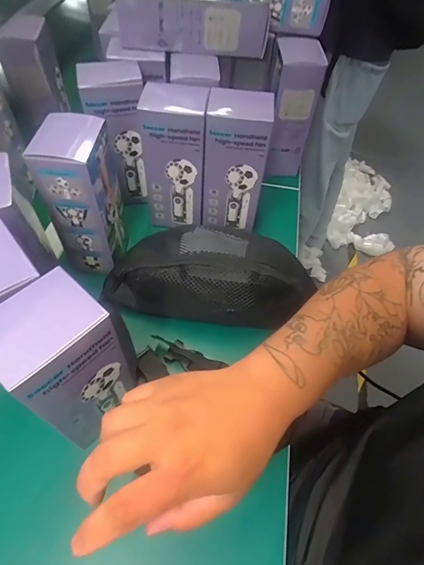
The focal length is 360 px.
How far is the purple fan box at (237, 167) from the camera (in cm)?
50.2
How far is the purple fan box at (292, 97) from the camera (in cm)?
58.7
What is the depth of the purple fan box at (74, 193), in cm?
44.7
